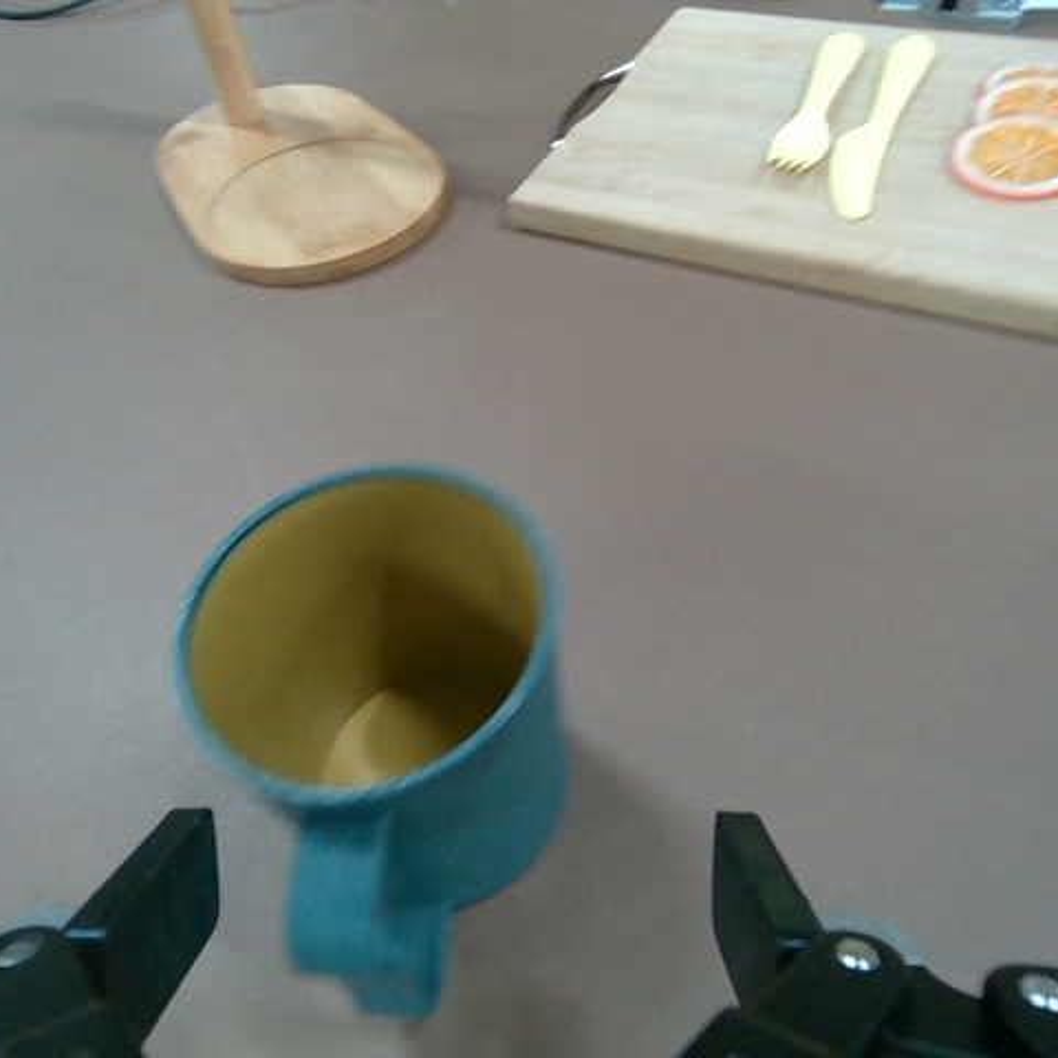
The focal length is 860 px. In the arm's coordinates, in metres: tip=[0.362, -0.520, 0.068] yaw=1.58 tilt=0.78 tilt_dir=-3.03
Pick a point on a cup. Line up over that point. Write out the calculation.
Cup: pixel (366, 640)
Going straight down, the gripper lands at: (511, 961)
Gap right in the picture: about -0.036 m
Gap up in the picture: about 0.077 m
Picture right, in the arm's axes = (cos(yaw), sin(yaw)) = (cos(1.58), sin(1.58)) = (-0.009, 1.000)
Picture up, in the arm's axes = (-sin(yaw), cos(yaw)) = (-1.000, -0.009)
Move = gap right * picture right + gap up * picture up = -0.036 * (-0.009, 1.000) + 0.077 * (-1.000, -0.009) = (-0.077, -0.037) m
Target = tip + move = (0.362, -0.520) + (-0.077, -0.037) = (0.285, -0.557) m
Distance to move = sqrt((-0.077)^2 + (-0.037)^2) = 0.085 m
Lined up already (within 0.02 m)? 0.085 >= 0.02, so no
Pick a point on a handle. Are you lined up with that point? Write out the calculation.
Handle: pixel (362, 937)
Going straight down, the gripper lands at: (511, 961)
Gap right in the picture: about -0.017 m
Gap up in the picture: about -0.014 m, ignoring height (the point only appears above the landing spot because of the viewpoint)
Picture right, in the arm's axes = (cos(yaw), sin(yaw)) = (cos(1.58), sin(1.58)) = (-0.009, 1.000)
Picture up, in the arm's axes = (-sin(yaw), cos(yaw)) = (-1.000, -0.009)
Move = gap right * picture right + gap up * picture up = -0.017 * (-0.009, 1.000) + (-0.014) * (-1.000, -0.009) = (0.014, -0.017) m
Target = tip + move = (0.362, -0.520) + (0.014, -0.017) = (0.376, -0.537) m
Distance to move = sqrt(0.014^2 + (-0.017)^2) = 0.022 m
Lined up (within 0.02 m)? 0.022 >= 0.02, so no
